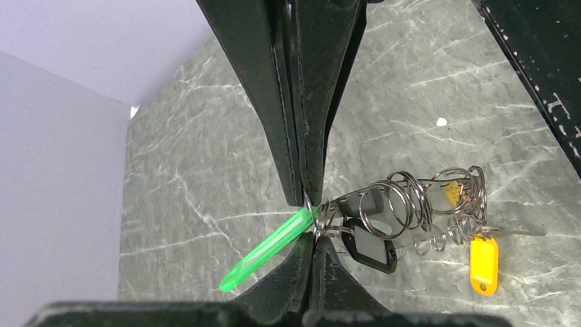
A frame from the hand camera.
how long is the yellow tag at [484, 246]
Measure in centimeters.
It measures roughly 4.2 centimeters.

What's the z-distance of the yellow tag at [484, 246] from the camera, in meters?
Depth: 0.269 meters.

